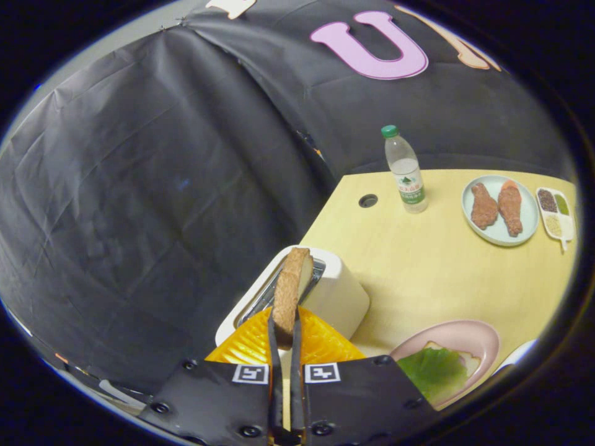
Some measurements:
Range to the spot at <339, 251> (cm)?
Approx. 47.9 centimetres
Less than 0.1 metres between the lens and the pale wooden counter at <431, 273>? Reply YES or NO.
NO
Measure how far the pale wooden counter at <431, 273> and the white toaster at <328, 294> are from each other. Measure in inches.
Approx. 8.9 inches
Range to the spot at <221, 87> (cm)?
Approx. 55.5 centimetres
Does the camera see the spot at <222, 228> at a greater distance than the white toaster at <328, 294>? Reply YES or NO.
YES
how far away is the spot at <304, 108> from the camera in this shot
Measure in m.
Approx. 0.626 metres
